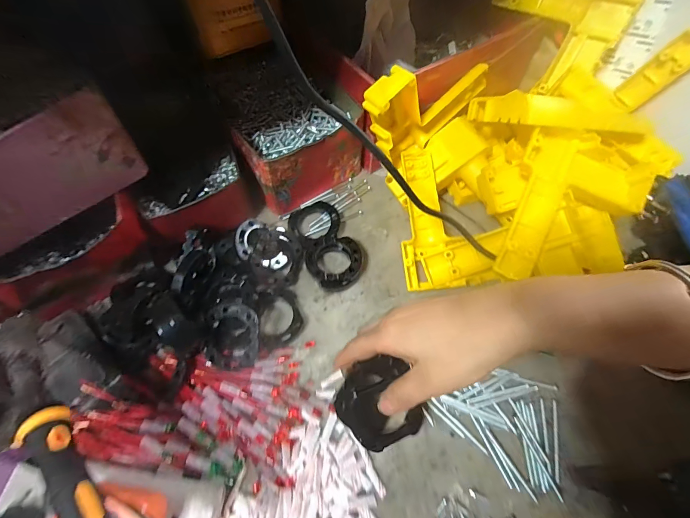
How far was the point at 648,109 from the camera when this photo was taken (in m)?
0.39

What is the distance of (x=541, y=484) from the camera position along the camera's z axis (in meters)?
0.27

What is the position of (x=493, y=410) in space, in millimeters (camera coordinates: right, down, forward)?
(129, 132, 300)

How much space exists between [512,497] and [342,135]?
1.166 feet

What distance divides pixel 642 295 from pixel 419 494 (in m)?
0.21

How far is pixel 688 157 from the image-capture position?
385mm

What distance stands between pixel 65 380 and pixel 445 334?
0.32 meters

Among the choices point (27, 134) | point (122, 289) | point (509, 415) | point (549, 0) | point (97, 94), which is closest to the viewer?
point (27, 134)

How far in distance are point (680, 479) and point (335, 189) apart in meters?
0.41

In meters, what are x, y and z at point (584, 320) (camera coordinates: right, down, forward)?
(0.134, 0.034, 0.191)

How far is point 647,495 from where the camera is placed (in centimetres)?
27.2

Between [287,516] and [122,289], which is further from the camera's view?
[122,289]

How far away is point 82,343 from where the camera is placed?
1.038 feet

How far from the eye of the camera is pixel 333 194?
0.41m

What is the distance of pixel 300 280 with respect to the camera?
36.2cm

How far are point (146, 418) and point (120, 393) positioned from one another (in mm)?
38

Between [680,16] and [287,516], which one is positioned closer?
[287,516]

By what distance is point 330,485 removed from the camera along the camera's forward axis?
0.27 m

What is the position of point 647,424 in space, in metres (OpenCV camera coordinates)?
(0.262, 0.143, 0.297)

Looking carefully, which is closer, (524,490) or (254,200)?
(524,490)

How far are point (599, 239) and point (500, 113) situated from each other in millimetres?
157

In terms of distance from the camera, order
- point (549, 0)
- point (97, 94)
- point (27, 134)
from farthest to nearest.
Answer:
point (549, 0) → point (97, 94) → point (27, 134)

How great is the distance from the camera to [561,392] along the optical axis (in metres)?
0.31
